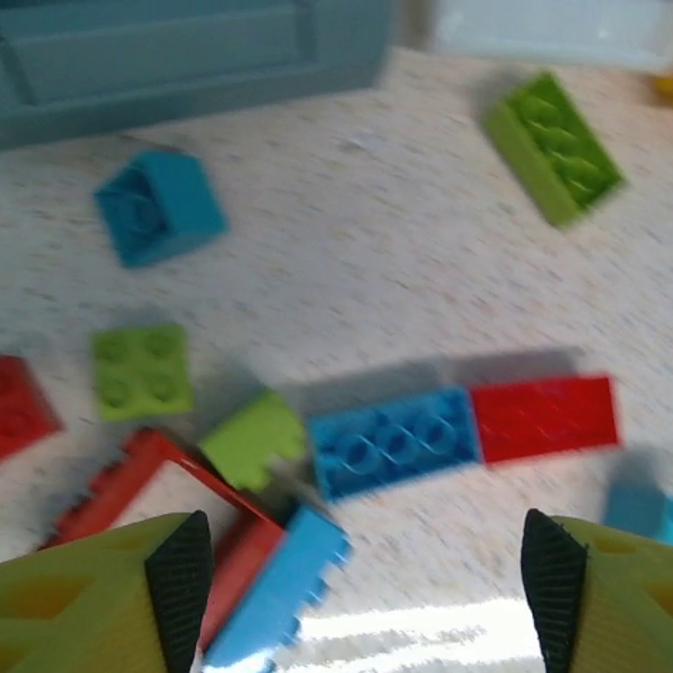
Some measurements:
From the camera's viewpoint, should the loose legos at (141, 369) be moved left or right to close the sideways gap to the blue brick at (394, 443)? right
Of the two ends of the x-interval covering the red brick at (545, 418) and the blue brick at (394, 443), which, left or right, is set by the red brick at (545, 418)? right
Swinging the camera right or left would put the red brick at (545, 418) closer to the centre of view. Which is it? right
